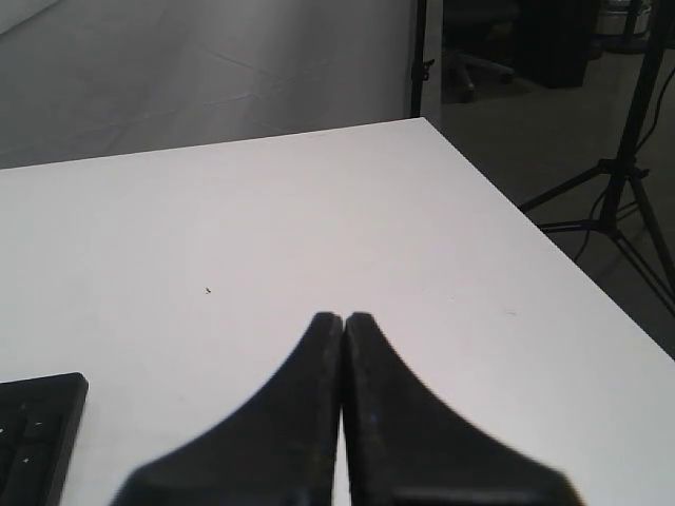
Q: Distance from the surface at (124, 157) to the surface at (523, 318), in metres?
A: 0.491 metres.
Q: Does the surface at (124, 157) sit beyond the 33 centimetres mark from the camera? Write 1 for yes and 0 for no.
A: 1
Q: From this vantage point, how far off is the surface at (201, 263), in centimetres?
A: 44.5 centimetres.
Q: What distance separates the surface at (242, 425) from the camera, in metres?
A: 0.070 metres.
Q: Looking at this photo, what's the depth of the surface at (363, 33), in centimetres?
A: 108.1 centimetres.
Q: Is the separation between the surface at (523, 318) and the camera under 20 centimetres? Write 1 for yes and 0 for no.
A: 0
